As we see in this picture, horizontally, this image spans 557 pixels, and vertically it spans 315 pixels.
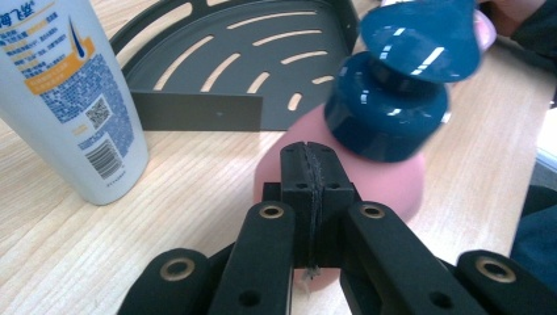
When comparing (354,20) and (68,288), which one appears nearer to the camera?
(68,288)

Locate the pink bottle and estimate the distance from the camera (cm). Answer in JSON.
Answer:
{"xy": [396, 188], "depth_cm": 9.8}

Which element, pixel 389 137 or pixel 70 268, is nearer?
pixel 389 137

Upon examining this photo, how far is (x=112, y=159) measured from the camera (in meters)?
0.168

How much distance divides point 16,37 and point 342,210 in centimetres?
12.8

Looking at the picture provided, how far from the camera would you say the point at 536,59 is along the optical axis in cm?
35.1

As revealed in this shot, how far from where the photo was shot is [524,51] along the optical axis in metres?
0.359

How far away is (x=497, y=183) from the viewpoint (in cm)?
23.6

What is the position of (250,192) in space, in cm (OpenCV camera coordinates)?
(-2.0, 2.5, 20.6)

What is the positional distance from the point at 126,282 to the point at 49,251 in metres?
0.053

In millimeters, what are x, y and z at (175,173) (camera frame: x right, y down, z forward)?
(-76, 12, 209)

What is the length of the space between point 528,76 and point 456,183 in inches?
8.18

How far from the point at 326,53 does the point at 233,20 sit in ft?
0.372

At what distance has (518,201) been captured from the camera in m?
0.228

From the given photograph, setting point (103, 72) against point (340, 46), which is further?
point (340, 46)

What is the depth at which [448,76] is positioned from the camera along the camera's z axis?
75mm

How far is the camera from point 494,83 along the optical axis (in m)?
0.315

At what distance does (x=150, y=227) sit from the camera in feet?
0.605
